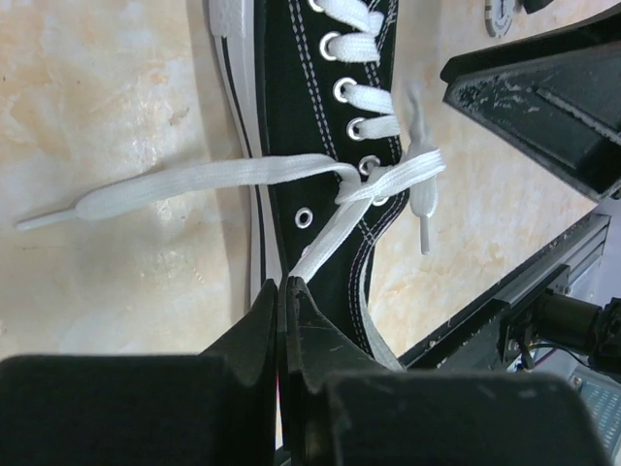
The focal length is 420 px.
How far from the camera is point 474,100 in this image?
0.627ft

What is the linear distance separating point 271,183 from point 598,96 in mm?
139

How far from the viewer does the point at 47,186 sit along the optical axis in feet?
0.438

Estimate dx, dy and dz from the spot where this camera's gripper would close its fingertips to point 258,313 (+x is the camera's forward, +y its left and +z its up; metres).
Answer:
(-0.041, 0.004, -0.001)

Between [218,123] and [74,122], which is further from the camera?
[218,123]

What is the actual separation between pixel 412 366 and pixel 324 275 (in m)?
0.212

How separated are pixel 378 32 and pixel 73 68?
0.118 m

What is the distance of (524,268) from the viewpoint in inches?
19.59

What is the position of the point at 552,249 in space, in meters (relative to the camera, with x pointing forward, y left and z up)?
(0.559, -0.312, -0.022)

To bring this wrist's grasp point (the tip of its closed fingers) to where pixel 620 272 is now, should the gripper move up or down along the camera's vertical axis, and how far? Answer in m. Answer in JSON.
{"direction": "down", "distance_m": 0.049}

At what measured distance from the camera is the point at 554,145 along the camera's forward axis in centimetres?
19.2

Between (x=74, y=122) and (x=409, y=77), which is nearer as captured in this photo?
(x=74, y=122)

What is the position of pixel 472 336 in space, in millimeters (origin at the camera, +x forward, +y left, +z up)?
(430, -161, -104)

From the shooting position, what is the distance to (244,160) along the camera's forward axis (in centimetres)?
16.3

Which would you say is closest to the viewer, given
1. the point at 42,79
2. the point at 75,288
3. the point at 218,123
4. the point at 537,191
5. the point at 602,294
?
the point at 42,79

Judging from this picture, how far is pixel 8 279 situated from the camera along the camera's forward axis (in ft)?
0.432

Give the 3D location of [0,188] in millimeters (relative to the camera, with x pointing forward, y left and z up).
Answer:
(124, 97, 14)

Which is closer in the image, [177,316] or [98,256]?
[98,256]

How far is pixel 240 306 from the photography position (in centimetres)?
20.7

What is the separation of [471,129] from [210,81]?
0.759 ft

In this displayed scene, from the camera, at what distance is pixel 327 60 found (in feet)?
0.515

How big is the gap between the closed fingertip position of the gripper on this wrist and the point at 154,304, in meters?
0.062

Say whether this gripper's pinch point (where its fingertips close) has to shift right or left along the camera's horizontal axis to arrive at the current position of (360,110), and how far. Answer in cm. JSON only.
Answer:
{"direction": "right", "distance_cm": 2.9}

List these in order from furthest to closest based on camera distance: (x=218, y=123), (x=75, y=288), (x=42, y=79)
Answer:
(x=218, y=123) → (x=75, y=288) → (x=42, y=79)

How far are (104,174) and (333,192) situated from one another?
0.294 feet

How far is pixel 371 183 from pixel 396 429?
149 millimetres

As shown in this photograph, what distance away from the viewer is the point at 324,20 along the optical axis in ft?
0.490
